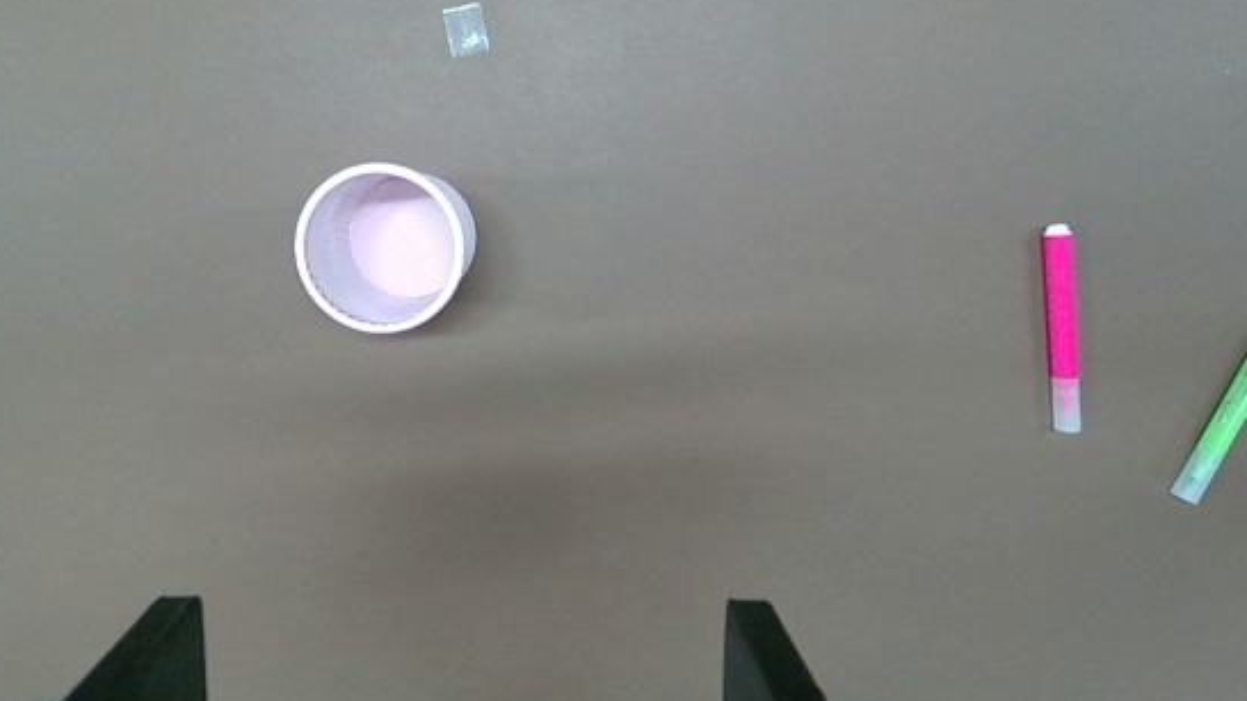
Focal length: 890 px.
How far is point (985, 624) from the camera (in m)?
0.59
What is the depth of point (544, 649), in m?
0.60
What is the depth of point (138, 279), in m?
0.57
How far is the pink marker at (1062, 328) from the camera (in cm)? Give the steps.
Real size ~ 13.5 cm
Edges: (1057, 224), (1068, 432)
Size in the image = sqrt((1068 - 1057)**2 + (432 - 224)**2) = 208 px
Distance = focal length * real size / size in the image = 890 * 13.5 / 208 = 57.8 cm
